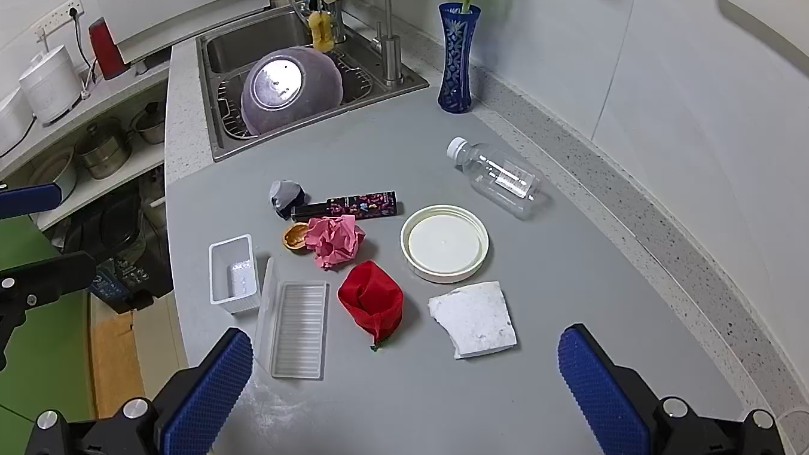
Prompt: Please provide the camera-relative position of the red wrapper as an (x, y, z) triple in millimeters, using the convention x right, y down, z forward.
Response: (-28, 59, 322)

